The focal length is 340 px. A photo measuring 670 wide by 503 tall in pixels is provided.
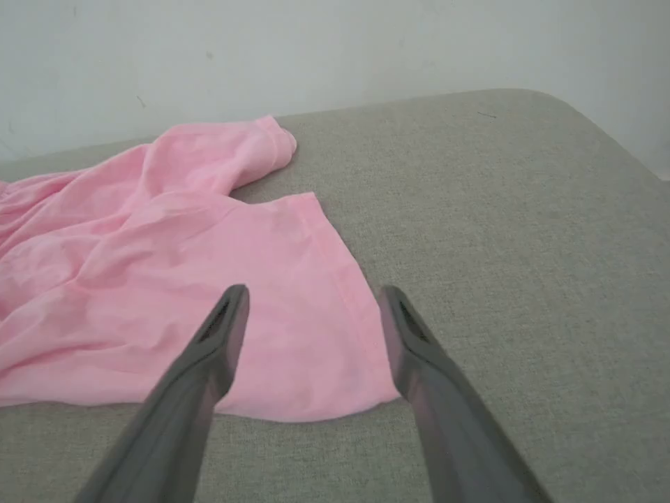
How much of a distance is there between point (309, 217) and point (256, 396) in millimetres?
132

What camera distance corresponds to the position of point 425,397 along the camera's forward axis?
75 mm

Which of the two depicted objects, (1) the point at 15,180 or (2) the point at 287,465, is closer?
(2) the point at 287,465

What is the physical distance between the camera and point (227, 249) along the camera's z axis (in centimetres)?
24.2

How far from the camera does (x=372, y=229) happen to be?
261mm

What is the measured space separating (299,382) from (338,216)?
0.430 feet

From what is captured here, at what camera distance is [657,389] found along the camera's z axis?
0.181 m

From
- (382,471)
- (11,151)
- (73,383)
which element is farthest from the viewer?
(11,151)

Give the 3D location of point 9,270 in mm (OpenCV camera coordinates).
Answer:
(-243, 14, 236)

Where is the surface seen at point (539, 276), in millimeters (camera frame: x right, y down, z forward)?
(132, 17, 229)

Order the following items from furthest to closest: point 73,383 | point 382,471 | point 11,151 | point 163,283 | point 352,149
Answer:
point 11,151, point 352,149, point 163,283, point 73,383, point 382,471

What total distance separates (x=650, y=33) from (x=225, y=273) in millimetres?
687

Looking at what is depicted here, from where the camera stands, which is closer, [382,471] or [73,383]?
[382,471]

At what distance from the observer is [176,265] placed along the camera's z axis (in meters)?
0.233

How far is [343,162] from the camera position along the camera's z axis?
325mm

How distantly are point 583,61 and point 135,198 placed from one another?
0.644 m

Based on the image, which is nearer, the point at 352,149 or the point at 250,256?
the point at 250,256

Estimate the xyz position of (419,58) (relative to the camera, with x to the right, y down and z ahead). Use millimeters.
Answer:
(121, -280, 503)

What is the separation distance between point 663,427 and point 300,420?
179 mm

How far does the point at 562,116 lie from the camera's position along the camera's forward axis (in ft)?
1.256

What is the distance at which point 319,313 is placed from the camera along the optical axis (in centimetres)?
21.4

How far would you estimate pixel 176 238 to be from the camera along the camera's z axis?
9.53 inches

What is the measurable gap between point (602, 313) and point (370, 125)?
0.270 meters
